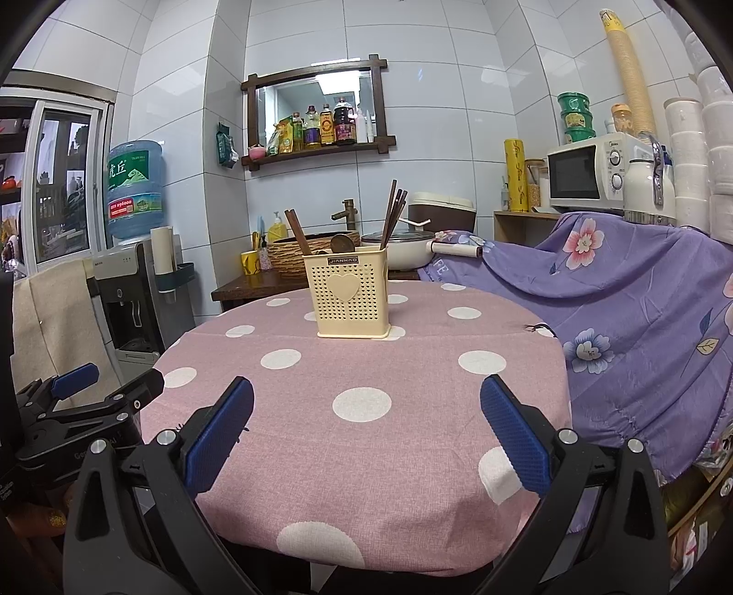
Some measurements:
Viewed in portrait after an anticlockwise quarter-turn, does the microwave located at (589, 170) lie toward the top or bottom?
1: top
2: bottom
1
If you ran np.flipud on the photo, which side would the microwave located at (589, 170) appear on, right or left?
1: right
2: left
1
